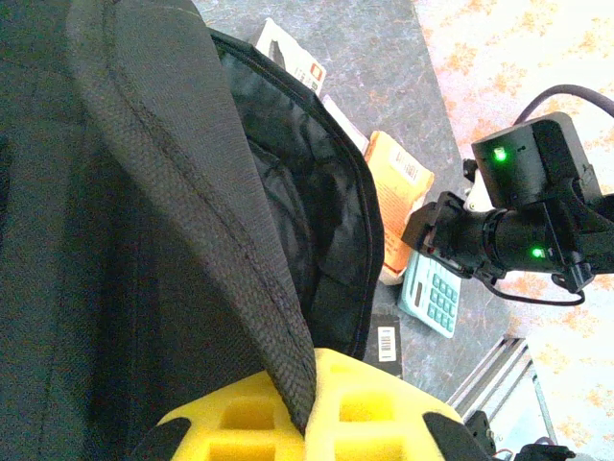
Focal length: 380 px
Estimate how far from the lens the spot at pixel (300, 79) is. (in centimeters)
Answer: 39.3
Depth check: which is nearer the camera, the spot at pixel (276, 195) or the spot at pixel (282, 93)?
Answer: spot at pixel (282, 93)
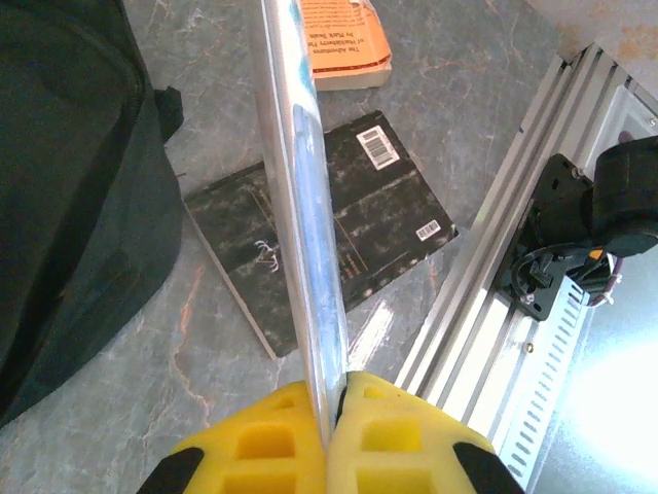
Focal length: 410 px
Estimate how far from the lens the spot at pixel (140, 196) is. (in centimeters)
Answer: 22.7
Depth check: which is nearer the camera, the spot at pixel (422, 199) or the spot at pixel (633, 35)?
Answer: spot at pixel (422, 199)
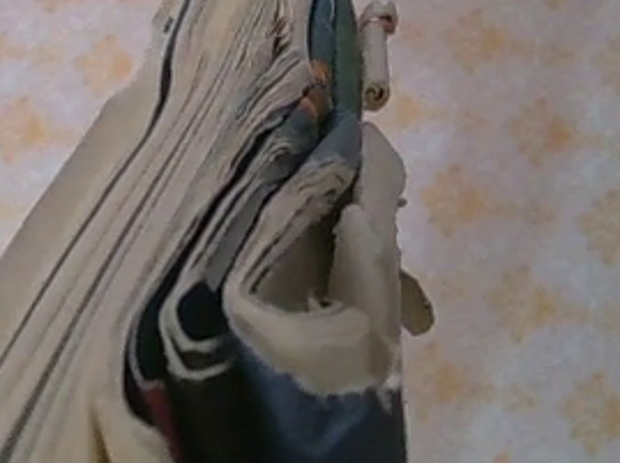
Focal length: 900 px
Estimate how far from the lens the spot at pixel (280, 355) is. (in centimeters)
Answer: 7.4
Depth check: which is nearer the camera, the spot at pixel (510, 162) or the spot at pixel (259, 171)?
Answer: spot at pixel (259, 171)
